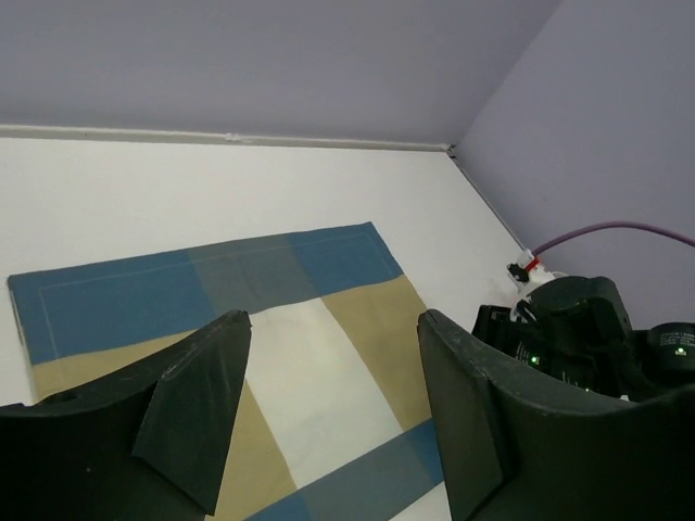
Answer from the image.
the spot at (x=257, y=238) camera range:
58.5 centimetres
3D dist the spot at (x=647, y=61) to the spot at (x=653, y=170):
17.7 centimetres
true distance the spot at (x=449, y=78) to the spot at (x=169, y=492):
88.2 centimetres
